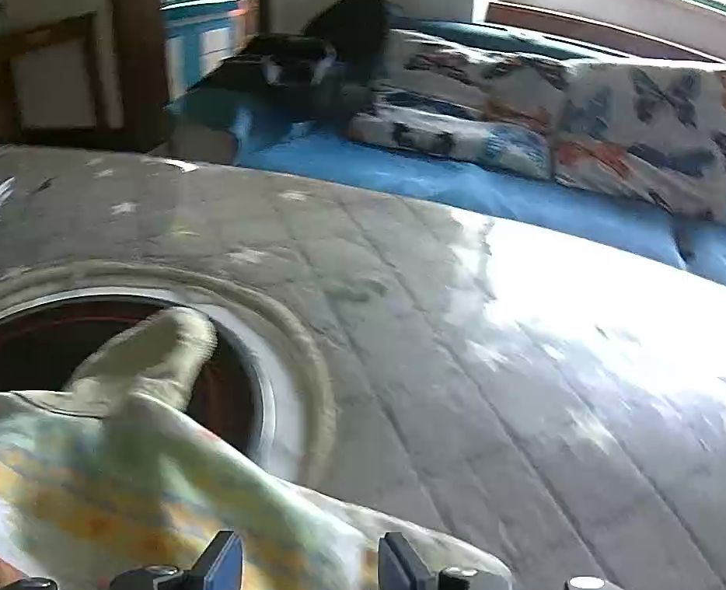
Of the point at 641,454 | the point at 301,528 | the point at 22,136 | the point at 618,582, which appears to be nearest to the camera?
the point at 301,528

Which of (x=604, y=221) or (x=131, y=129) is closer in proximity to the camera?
(x=604, y=221)

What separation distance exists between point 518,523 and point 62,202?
483 millimetres

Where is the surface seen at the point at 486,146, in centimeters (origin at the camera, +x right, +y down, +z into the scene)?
(35.0, -42.9, 158.2)

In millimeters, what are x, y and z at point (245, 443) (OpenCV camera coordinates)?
(-53, 67, 251)

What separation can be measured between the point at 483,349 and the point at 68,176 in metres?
0.474

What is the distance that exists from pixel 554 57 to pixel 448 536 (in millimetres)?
1808

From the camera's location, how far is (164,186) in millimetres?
521

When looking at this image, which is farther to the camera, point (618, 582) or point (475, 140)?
point (475, 140)

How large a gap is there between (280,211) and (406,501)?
30.0 cm

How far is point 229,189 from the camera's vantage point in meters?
0.512

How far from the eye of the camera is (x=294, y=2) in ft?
6.622

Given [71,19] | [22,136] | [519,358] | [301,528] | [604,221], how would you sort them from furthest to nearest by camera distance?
[22,136] → [71,19] → [604,221] → [519,358] → [301,528]

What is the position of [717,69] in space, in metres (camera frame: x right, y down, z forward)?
(1.072, -0.734, 1.418)

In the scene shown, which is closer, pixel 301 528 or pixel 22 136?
pixel 301 528

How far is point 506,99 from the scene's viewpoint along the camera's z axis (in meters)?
1.660

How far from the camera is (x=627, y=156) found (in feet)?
5.071

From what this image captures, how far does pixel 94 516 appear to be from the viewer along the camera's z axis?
0.172 m

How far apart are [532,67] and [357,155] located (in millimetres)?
618

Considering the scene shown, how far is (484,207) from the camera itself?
1334 millimetres

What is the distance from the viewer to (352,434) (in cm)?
25.9

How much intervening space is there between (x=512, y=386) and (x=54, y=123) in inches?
122.71

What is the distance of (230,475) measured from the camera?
175 millimetres
